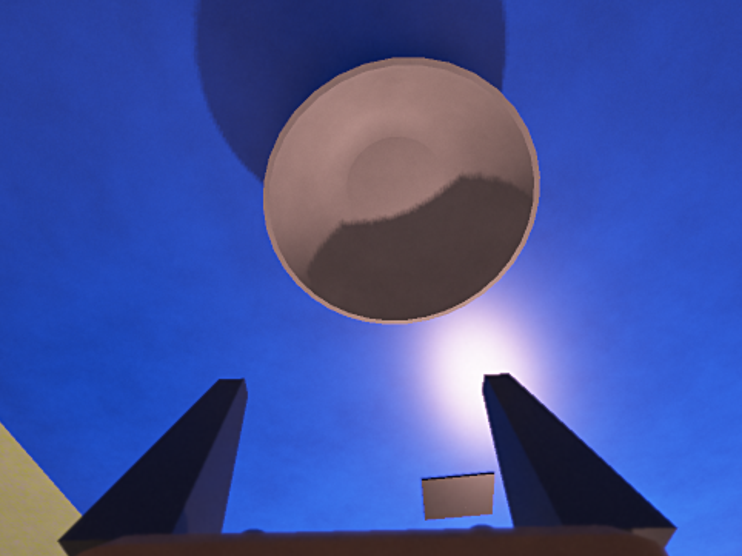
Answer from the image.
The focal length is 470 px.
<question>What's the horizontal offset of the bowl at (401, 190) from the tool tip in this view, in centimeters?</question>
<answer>Right 2.5 centimeters</answer>
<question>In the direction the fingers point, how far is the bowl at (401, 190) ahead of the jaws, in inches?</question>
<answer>~7.3 inches</answer>
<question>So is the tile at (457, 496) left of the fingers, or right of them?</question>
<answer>Right</answer>
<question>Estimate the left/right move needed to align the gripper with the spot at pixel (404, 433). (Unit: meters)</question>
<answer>Right 0.040 meters</answer>
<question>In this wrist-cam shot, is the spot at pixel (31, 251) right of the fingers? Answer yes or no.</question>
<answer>No</answer>
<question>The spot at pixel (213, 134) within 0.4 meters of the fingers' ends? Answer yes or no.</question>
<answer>Yes</answer>
